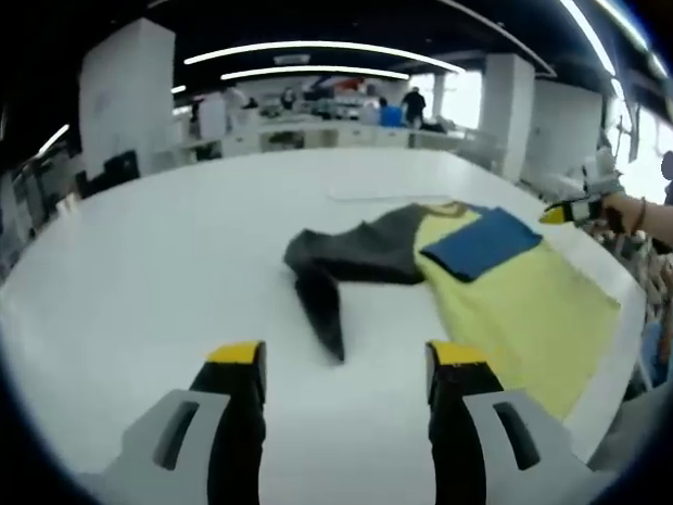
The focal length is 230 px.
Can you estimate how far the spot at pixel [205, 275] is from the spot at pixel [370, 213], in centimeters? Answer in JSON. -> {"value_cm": 29.7}
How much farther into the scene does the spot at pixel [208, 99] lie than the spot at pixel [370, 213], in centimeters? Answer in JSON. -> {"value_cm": 117.8}
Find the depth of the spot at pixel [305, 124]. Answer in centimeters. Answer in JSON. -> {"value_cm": 228.0}
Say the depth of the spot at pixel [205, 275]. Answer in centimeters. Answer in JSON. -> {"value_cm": 27.4}
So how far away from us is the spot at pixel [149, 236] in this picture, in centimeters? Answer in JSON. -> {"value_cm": 35.8}
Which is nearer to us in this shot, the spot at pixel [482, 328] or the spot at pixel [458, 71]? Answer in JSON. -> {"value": "spot at pixel [482, 328]"}
